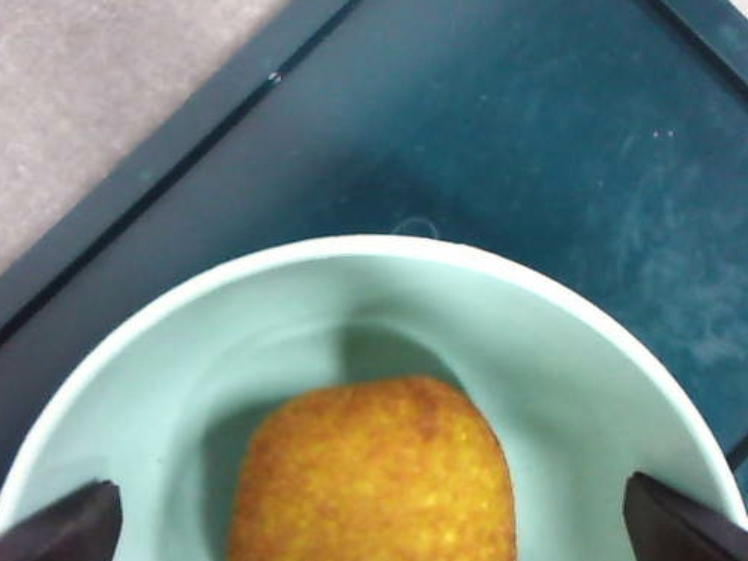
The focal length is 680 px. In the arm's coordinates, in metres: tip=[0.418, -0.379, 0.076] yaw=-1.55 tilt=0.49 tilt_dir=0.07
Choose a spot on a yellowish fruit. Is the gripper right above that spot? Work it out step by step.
Yellowish fruit: at (373, 534)
Spot straight below the gripper: (382, 495)
Error right in the picture ≈ -0.001 m
Error up in the picture ≈ -0.006 m
Picture right, in the arm's axes = (cos(yaw), sin(yaw)) = (cos(-1.55), sin(-1.55)) = (0.021, -1.000)
Picture up, in the arm's axes = (-sin(yaw), cos(yaw)) = (1.000, 0.021)
Move = error right * picture right + error up * picture up = -0.001 * (0.021, -1.000) + (-0.006) * (1.000, 0.021) = (-0.006, 0.001) m
New position = tip + move = (0.418, -0.379) + (-0.006, 0.001) = (0.412, -0.378) m
Distance to move = sqrt((-0.006)^2 + 0.001^2) = 0.006 m
Lined up (within 0.02 m)? 0.006 < 0.02, so yes
